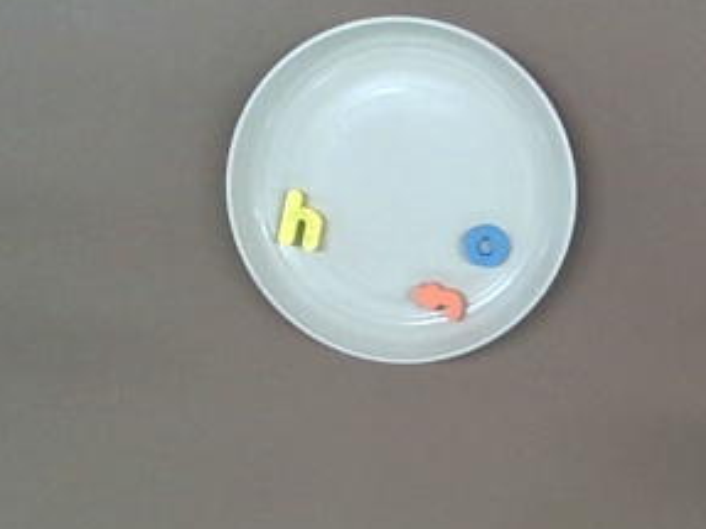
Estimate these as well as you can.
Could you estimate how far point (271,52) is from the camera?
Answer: 56.5 centimetres
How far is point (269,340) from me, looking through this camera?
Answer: 60.4 centimetres
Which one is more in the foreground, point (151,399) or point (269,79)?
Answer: point (269,79)
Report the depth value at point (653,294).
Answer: 54.8 centimetres
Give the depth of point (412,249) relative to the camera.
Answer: 56.8 centimetres
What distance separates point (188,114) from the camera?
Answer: 58.3 centimetres
